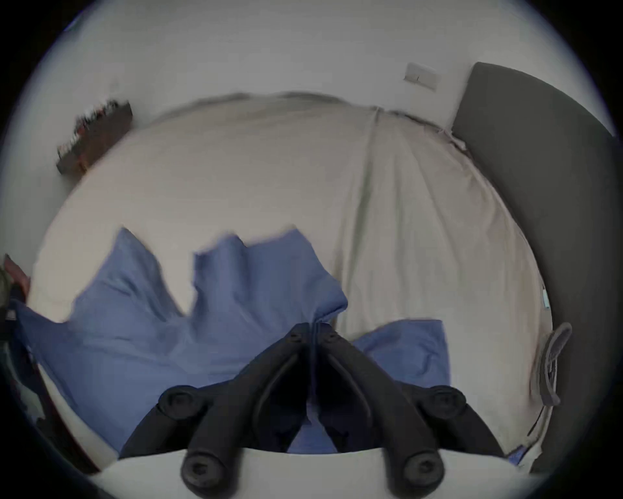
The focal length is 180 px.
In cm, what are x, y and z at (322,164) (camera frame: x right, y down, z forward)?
(2.3, -17.8, 36.0)

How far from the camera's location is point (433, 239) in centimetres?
26.8

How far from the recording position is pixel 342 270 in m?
0.230

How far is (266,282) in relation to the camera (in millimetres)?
208

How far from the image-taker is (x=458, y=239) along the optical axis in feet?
0.897

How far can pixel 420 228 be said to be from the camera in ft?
0.916

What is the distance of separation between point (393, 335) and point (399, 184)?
299 millimetres

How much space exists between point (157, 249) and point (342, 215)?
0.997 ft

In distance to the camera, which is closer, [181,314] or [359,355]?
[359,355]

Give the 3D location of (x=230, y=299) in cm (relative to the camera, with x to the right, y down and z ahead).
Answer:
(-9.1, 5.6, 19.1)

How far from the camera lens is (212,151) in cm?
38.9

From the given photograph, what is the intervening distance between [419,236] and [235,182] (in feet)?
1.118

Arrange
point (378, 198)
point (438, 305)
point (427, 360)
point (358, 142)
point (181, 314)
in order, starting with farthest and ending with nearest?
1. point (358, 142)
2. point (378, 198)
3. point (438, 305)
4. point (181, 314)
5. point (427, 360)

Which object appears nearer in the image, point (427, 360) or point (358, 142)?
point (427, 360)

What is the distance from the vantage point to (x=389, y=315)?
20.0 centimetres

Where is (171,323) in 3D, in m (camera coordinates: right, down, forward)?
(-0.171, 0.089, 0.172)

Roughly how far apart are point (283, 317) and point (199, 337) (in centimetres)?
10.3

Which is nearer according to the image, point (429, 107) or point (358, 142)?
point (358, 142)

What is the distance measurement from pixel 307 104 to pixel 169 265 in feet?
2.708

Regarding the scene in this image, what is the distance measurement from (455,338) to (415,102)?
1071 mm

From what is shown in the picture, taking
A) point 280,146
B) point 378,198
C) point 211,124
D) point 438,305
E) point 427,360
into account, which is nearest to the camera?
point 427,360

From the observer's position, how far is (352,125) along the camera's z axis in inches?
20.44

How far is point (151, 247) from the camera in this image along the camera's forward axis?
232mm
